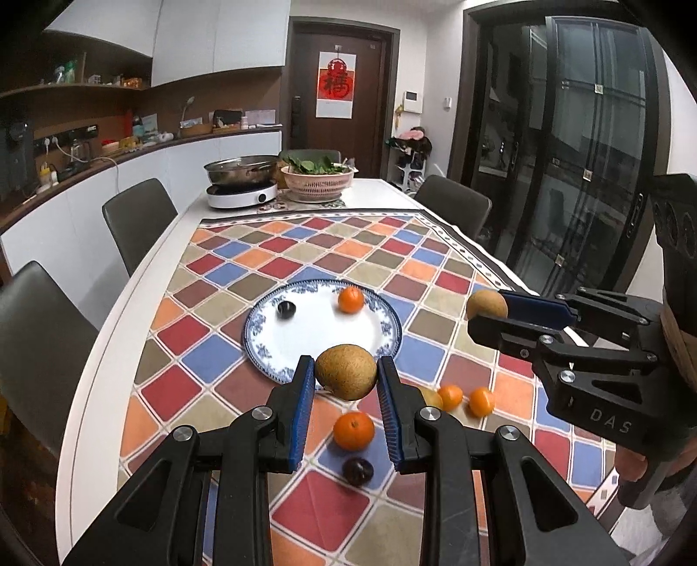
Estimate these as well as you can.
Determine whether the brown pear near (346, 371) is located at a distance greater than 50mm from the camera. Yes.
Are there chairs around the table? Yes, there are dark chairs around the table.
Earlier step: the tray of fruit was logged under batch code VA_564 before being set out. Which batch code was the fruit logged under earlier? VA_564
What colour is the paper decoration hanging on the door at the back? Red and white
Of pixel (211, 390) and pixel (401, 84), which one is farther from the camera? Pixel (401, 84).
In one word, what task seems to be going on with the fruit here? Sorting
